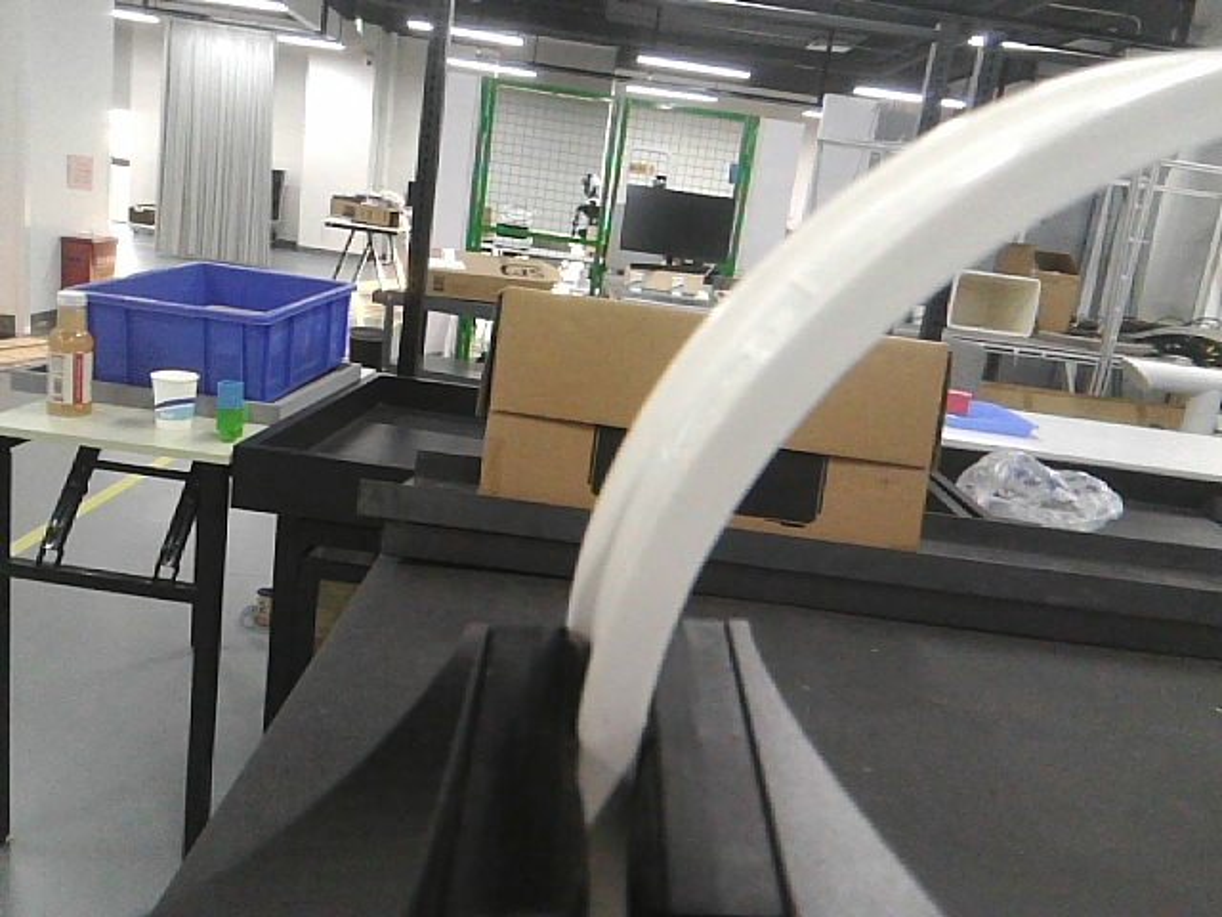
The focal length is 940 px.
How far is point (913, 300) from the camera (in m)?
0.08
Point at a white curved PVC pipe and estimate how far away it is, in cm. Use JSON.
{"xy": [936, 209], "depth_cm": 8.1}
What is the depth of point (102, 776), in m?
1.72
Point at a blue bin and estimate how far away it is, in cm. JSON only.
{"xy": [270, 329], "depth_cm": 157.1}
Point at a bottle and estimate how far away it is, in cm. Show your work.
Pixel: (69, 342)
Endpoints: (69, 415), (73, 291)
Size in pixels = √((73 - 69)² + (415 - 291)²) = 124 px
Actual size ≈ 19.5 cm
Depth = focal length × actual size / size in pixels = 940 × 19.5 / 124 = 147.8 cm
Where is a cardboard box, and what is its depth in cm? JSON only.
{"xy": [579, 362], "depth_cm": 100.2}
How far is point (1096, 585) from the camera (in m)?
1.01
